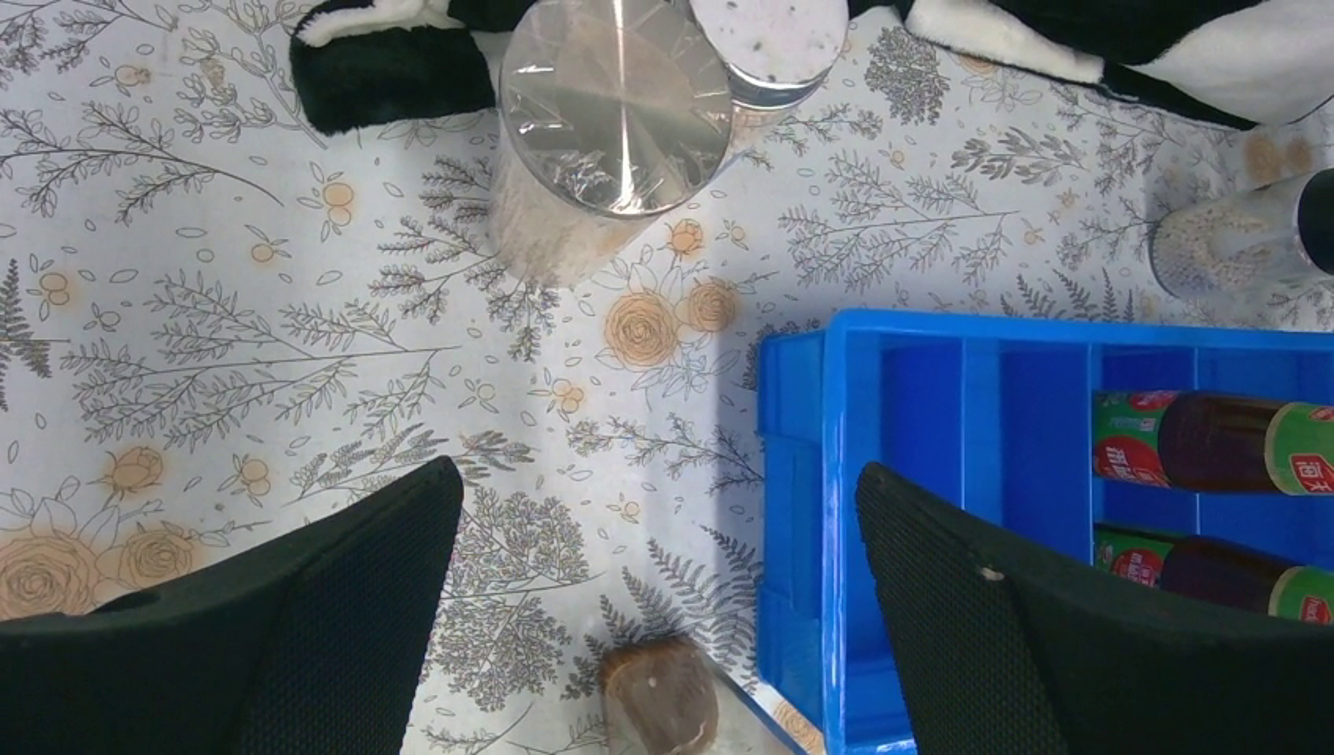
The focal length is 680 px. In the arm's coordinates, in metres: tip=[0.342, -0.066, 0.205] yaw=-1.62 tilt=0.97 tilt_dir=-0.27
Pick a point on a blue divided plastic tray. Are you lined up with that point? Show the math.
Blue divided plastic tray: at (947, 397)
Spot straight below the gripper: (543, 444)
Offset right in the picture ≈ 0.196 m
Offset up in the picture ≈ 0.024 m
Picture right, in the arm's axes = (cos(yaw), sin(yaw)) = (cos(-1.62), sin(-1.62)) = (-0.049, -0.999)
Picture up, in the arm's axes = (-sin(yaw), cos(yaw)) = (0.999, -0.049)
Move = offset right * picture right + offset up * picture up = 0.196 * (-0.049, -0.999) + 0.024 * (0.999, -0.049) = (0.014, -0.197) m
Goal = tip + move = (0.342, -0.066) + (0.014, -0.197) = (0.356, -0.263) m
Distance to move = sqrt(0.014^2 + (-0.197)^2) = 0.197 m
Lined up (within 0.02 m)? 0.197 >= 0.02, so no
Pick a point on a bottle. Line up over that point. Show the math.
Bottle: at (1202, 441)
Spot straight below the gripper: (543, 444)
Offset right in the picture ≈ 0.300 m
Offset up in the picture ≈ 0.003 m
Picture right, in the arm's axes = (cos(yaw), sin(yaw)) = (cos(-1.62), sin(-1.62)) = (-0.049, -0.999)
Picture up, in the arm's axes = (-sin(yaw), cos(yaw)) = (0.999, -0.049)
Move = offset right * picture right + offset up * picture up = 0.300 * (-0.049, -0.999) + 0.003 * (0.999, -0.049) = (-0.012, -0.300) m
Goal = tip + move = (0.342, -0.066) + (-0.012, -0.300) = (0.330, -0.366) m
Distance to move = sqrt((-0.012)^2 + (-0.300)^2) = 0.300 m
Lined up to begin with (within 0.02 m)? 0.300 >= 0.02, so no
